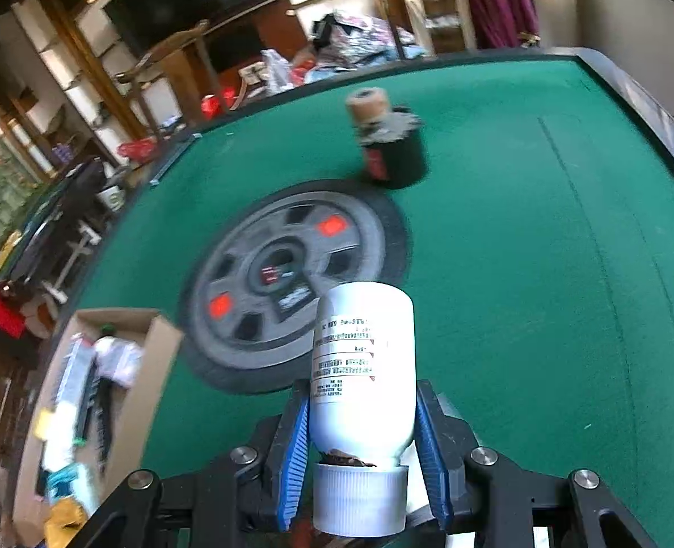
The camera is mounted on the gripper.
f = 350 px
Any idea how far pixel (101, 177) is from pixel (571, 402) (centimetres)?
214.6

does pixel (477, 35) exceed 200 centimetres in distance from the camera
no

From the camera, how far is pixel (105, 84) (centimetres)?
205.3

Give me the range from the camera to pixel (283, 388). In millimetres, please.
233

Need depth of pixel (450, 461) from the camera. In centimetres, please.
7.1

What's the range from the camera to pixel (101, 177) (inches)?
62.6

